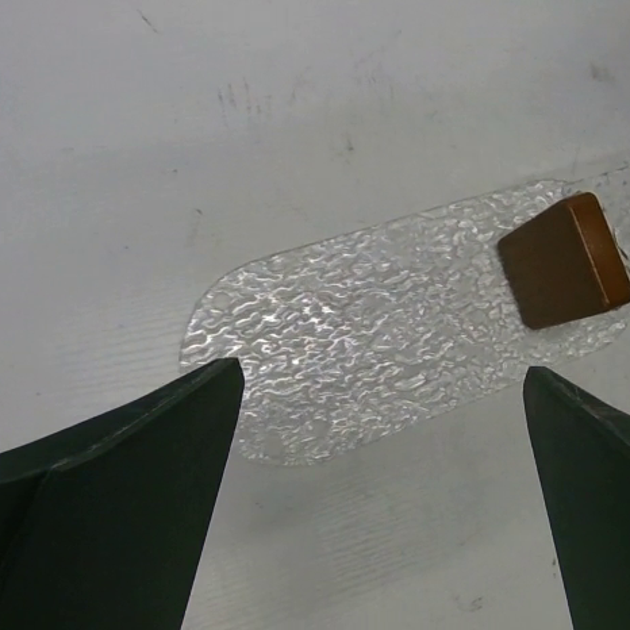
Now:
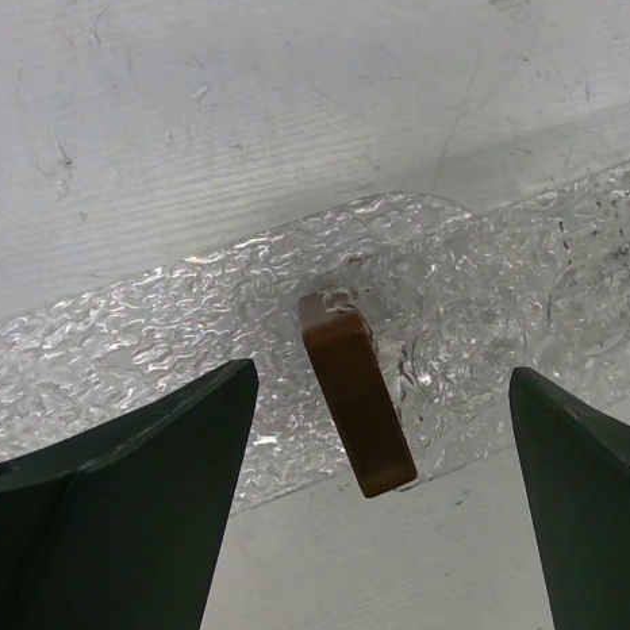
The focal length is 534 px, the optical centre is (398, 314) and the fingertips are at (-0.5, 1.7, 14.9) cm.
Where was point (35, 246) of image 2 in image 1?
[326, 199]
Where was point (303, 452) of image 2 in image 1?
[499, 362]
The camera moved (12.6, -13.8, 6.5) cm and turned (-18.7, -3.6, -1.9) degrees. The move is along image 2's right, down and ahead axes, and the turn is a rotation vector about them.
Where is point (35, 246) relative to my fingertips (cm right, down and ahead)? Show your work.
Same point in image 1: (326, 199)
Lens distortion: small
Corrected for the turn = (326, 199) rotated by (18.7, 3.6, 1.9) degrees = (360, -6)
Parallax in x = 360 - 35 = 325 px
Pixels from centre = 360 - 398 = -38 px
Depth = (focal length * move right - pixels from centre * move ahead) / parallax = (534 * 12.6 - (-38) * 6.5) / 325 = (6728.4 - (-247)) / 325 = 6975.4 / 325 = 21.5 cm
Right of the camera ~ -14.8 cm
Down from the camera ~ -2.8 cm
From the fingertips = (right, down, depth) - fingertips = (-14.8, -2.8, 21.5) - (-0.5, 1.7, 14.9) = (-14.3, -4.5, 6.6) cm
Between the fingers? no
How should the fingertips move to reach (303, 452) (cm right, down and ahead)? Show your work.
Same point in image 1: (499, 362)
Lens distortion: small
Corrected for the turn = (499, 362) rotated by (18.7, 3.6, 1.9) degrees = (539, 189)
Parallax in y = 189 - 452 = -263 px
Pixels from centre = 189 - 314 = -125 px
Depth = (focal length * move down - pixels from centre * move ahead) / parallax = (534 * (-13.8) - (-125) * 6.5) / (-263) = (-7369.2 - (-812.5)) / (-263) = -6556.7 / (-263) = 24.9 cm
Right of the camera = (x - centre x) * depth / focal length = (303 - 398) * 24.9 / 534 = -4.4 cm
Down from the camera = (y - centre y) * depth / focal length = (452 - 314) * 24.9 / 534 = 6.4 cm
From the fingertips = (right, down, depth) - fingertips = (-4.4, 6.4, 24.9) - (-0.5, 1.7, 14.9) = (-3.9, 4.7, 10.0) cm
Between the fingers? no
